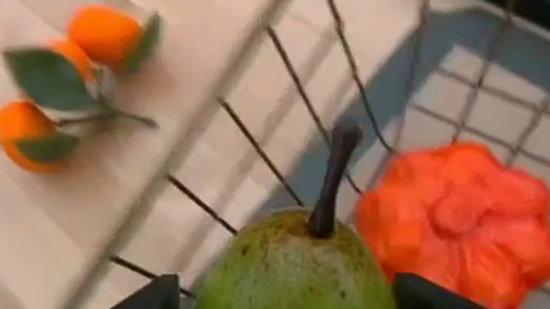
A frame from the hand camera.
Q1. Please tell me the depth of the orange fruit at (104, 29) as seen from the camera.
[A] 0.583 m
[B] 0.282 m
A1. B

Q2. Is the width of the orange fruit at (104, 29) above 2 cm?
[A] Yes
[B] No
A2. A

